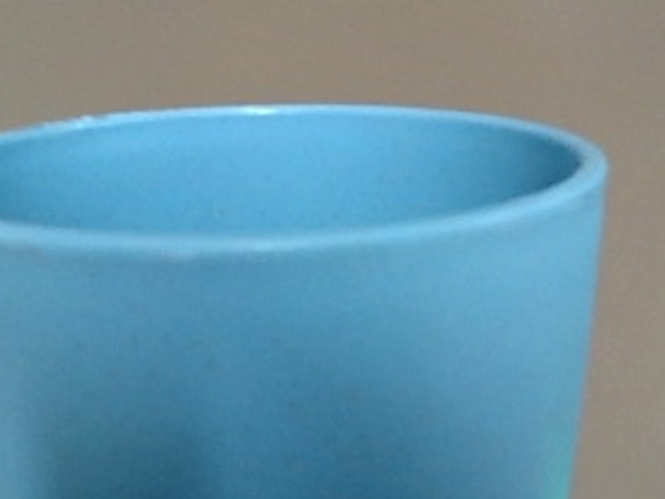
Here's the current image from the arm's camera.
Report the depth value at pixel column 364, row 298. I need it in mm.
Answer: 86 mm
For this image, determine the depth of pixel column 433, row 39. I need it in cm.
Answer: 54.7 cm
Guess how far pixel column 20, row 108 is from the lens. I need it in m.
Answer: 0.456 m
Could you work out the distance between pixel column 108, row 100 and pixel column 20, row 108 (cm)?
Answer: 4.3 cm
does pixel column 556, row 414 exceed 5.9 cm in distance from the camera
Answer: yes
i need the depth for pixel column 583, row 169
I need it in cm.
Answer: 10.5 cm
